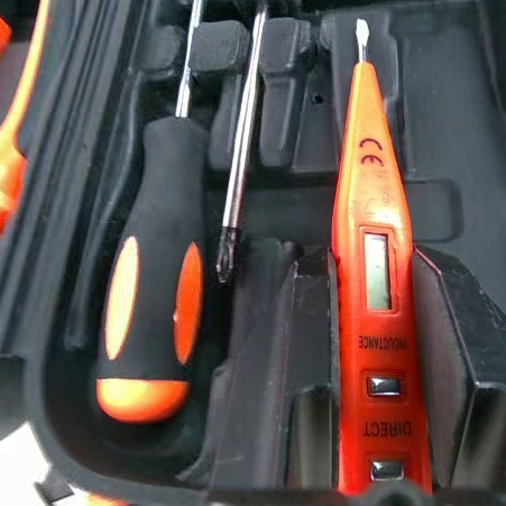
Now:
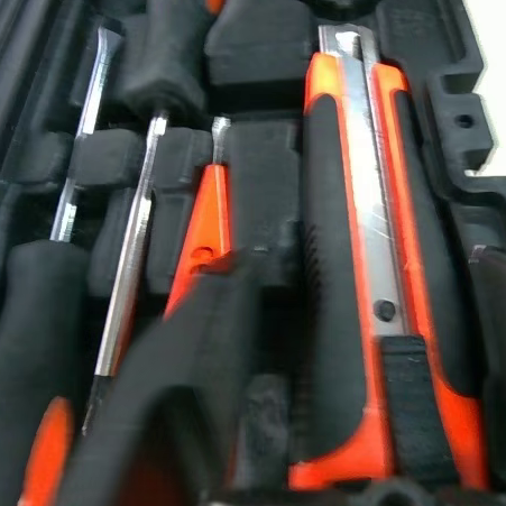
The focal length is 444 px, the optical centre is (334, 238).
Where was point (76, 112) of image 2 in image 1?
[185, 10]
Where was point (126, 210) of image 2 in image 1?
[238, 93]
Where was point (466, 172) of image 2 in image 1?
out of view
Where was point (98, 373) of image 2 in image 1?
[225, 224]
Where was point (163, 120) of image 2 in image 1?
[266, 13]
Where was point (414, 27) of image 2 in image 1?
out of view
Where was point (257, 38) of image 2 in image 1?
out of view
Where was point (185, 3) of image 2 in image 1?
out of view
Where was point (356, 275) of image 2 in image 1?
moved
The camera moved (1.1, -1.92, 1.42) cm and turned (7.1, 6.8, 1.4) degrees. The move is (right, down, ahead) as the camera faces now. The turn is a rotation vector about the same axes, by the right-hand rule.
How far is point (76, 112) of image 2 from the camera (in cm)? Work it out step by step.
Match in image 1: (185, 10)
Lens distortion: small
Corrected for the turn = (185, 10) rotated by (-7.1, -6.8, -1.4) degrees = (129, 71)
Shift in x = 129 − 76 = 53 px
Pixels from centre = 129 − 334 = -205 px
Depth = (focal length × move right − pixels from centre × move ahead) ÷ shift = (444 × 1.1 − (-205) × 1.42) ÷ 53 = (488.4 − (-291.1)) ÷ 53 = 779.5 ÷ 53 = 14.7 cm
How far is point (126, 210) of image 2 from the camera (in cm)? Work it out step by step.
Match in image 1: (238, 93)
Lens distortion: small
Corrected for the turn = (238, 93) rotated by (-7.1, -6.8, -1.4) degrees = (182, 151)
Shift in y = 151 − 210 = -59 px
Pixels from centre = 151 − 238 = -87 px
Depth = (focal length × move down − pixels from centre × move ahead) ÷ shift = (444 × (-1.92) − (-87) × 1.42) ÷ (-59) = (-852.48 − (-123.54)) ÷ (-59) = -728.94 ÷ (-59) = 12.4 cm
